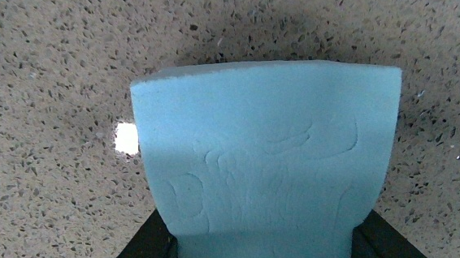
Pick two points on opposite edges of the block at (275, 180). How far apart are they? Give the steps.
Physical size ≈ 5.4 cm
Opposite edges: (148, 180), (384, 180)
Size in the image = 384 - 148 = 236 px
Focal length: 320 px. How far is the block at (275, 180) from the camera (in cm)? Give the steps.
Distance = focal length * physical size / size in the image = 320 * 5.4 / 236 = 7.3 cm
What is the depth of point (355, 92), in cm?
7.0
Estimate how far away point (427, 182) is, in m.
0.136
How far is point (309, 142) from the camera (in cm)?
7.1
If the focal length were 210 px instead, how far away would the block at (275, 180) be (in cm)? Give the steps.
Distance = focal length * physical size / size in the image = 210 * 5.4 / 236 = 4.8 cm
